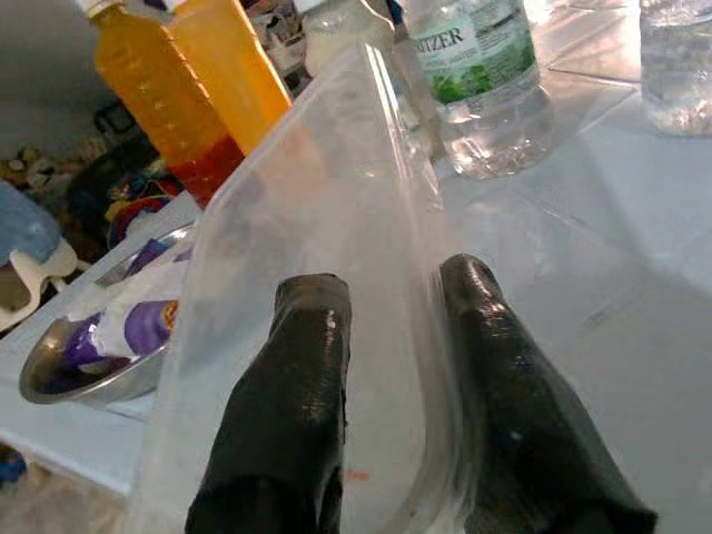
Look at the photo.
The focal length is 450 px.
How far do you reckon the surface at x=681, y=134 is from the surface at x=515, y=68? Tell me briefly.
From the surface at x=681, y=134 to the surface at x=515, y=68 it is 8.5 centimetres.
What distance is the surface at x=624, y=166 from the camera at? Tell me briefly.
In camera coordinates, the surface at x=624, y=166 has a depth of 21.4 centimetres.
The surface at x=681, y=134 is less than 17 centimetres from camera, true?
No
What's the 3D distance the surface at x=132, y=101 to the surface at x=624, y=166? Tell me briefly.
The distance separating the surface at x=132, y=101 and the surface at x=624, y=166 is roughly 33.5 centimetres.
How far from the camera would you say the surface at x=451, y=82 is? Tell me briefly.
In this image, the depth of the surface at x=451, y=82 is roughly 23.3 centimetres.
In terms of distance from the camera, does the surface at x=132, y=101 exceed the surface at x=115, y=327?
Yes
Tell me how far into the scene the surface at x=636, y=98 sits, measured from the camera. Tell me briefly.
The surface at x=636, y=98 has a depth from the camera of 25.8 centimetres.
